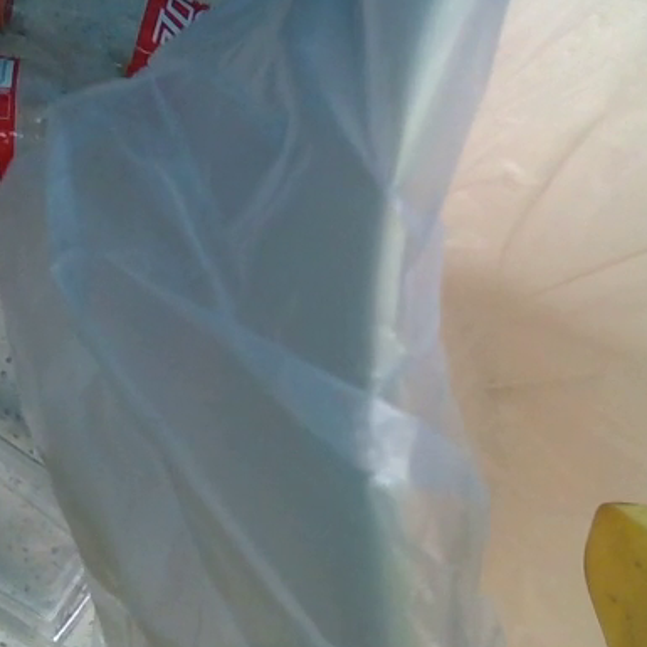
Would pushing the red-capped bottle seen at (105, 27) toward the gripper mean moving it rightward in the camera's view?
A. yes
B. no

A. yes

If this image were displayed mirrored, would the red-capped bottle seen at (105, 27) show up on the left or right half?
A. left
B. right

B. right

